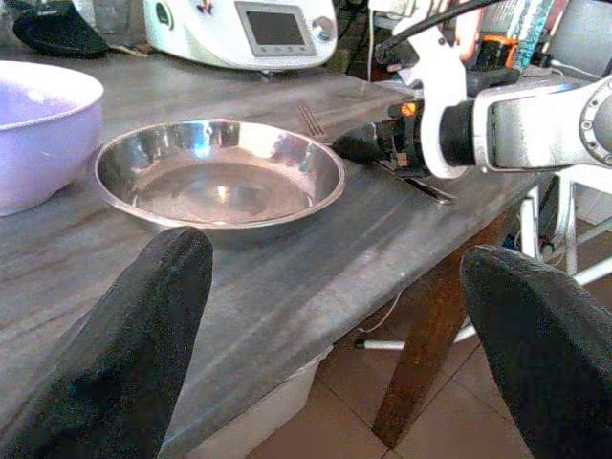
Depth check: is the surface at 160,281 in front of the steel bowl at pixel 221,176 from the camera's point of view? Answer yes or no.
yes

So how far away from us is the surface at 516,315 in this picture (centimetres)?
About 7.8 cm.

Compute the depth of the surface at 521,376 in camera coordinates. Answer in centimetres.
I'd say 7.6 cm.

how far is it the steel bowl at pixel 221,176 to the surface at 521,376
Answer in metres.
They're about 0.243 m apart.

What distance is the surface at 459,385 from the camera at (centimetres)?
The surface at 459,385 sits about 100.4 cm away.

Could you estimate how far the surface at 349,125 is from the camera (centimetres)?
42.6 cm, roughly.

